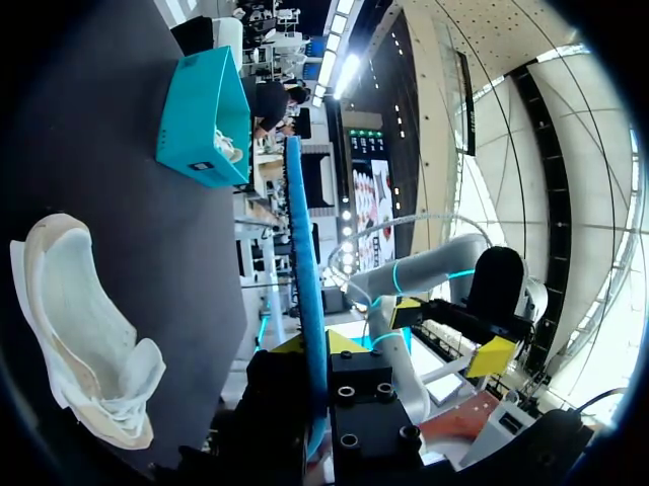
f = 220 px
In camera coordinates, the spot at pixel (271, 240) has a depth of 2.47 m.
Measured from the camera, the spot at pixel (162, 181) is 0.35 m away.
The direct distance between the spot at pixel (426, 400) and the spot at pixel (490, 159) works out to 5.35 m.
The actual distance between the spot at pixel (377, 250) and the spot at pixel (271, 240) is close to 4.54 m.
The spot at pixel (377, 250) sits 6.39 m from the camera.
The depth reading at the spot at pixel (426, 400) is 0.37 m.
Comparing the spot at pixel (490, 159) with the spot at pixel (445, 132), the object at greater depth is the spot at pixel (445, 132).
